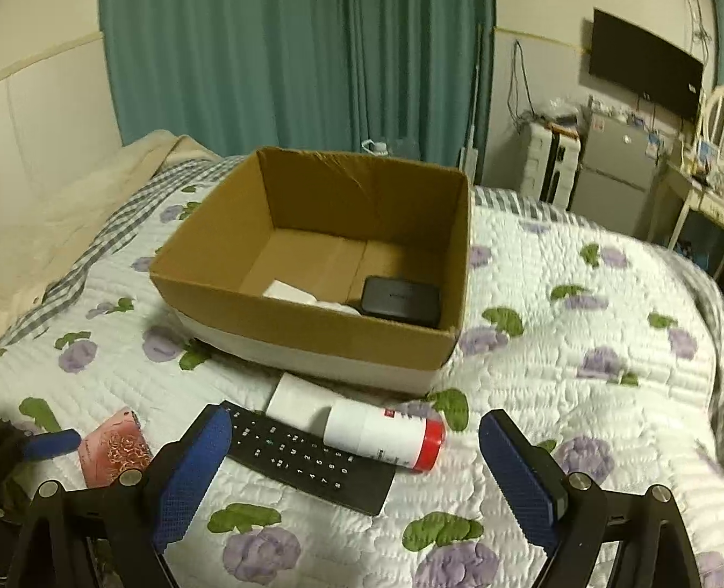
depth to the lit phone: Not found
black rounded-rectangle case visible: Yes
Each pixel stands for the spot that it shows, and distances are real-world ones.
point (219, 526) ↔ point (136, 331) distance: 19.2 centimetres
